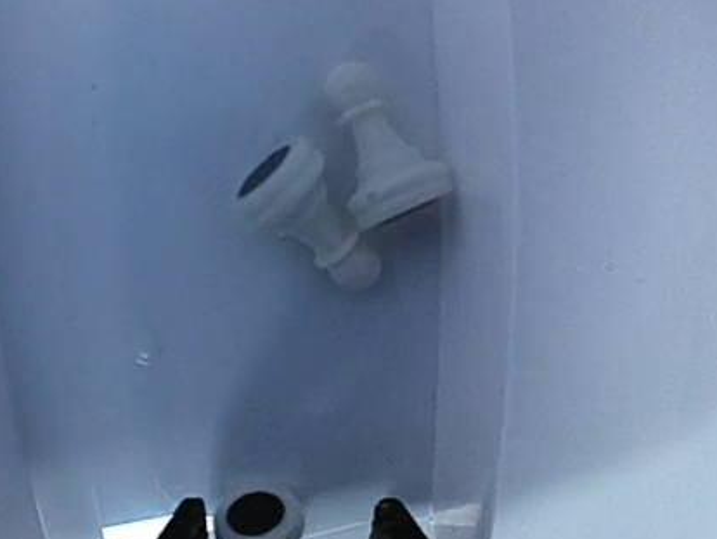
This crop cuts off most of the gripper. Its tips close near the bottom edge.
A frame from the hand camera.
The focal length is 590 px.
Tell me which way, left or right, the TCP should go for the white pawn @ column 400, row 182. right
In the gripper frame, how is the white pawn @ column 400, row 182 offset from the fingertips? right by 1.5 cm, up by 5.8 cm, forward by 1.4 cm
